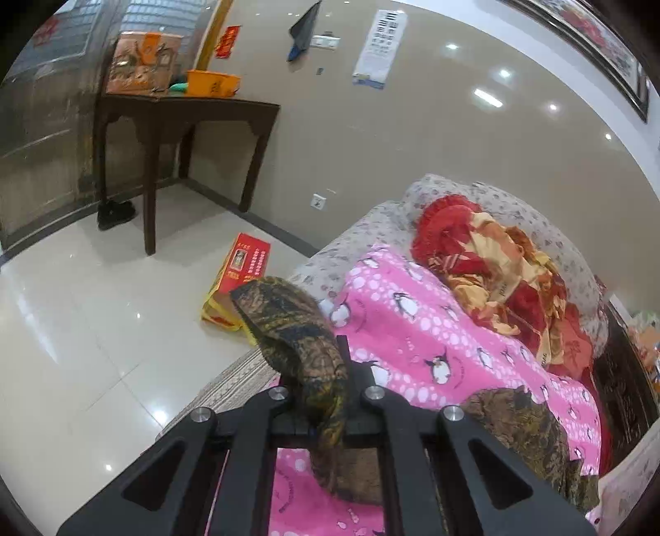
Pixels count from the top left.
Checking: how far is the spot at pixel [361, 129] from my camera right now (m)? 1.180 m
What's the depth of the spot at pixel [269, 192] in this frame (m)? 1.600 m
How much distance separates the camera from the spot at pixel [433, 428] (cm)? 6.5 cm
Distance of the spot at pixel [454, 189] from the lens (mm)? 885 mm
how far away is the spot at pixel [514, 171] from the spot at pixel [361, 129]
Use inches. 32.7 in
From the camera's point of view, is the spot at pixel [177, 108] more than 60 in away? nope
